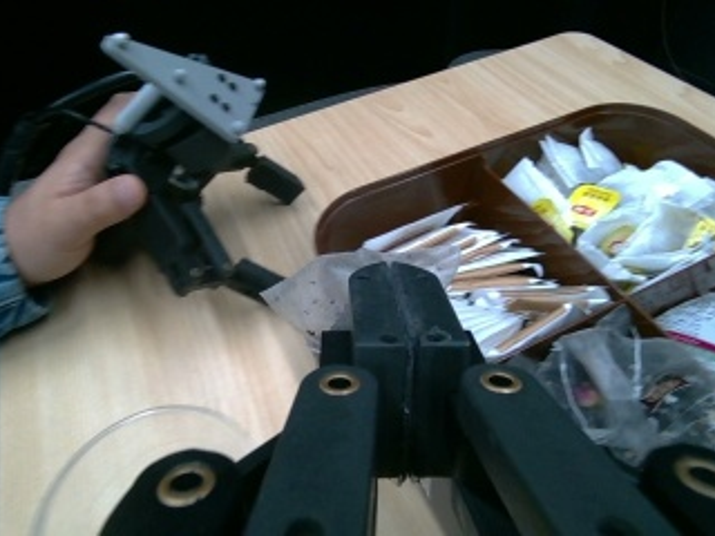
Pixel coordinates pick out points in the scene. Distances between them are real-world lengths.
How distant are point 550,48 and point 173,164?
426 millimetres

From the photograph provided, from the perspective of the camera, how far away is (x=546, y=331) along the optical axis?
0.747ft

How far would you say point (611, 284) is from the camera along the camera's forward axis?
24.3 cm

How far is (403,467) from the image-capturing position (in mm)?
82

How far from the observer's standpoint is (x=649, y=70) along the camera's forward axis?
0.473 meters

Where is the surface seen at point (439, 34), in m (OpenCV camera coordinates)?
(0.237, -0.680, 1.413)

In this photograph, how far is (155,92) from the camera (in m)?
0.236

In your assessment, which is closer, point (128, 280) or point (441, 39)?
point (128, 280)

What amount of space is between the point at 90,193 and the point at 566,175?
0.278 metres

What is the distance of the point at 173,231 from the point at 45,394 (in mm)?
126

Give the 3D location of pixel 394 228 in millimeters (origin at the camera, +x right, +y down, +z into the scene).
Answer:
(23, -24, 300)

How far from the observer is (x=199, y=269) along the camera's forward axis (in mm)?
262

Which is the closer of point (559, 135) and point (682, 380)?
point (682, 380)

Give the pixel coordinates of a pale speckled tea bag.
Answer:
[322, 293]

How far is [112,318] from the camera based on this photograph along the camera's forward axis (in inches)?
12.26

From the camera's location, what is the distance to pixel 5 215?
271mm

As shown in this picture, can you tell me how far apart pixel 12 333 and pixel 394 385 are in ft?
1.062
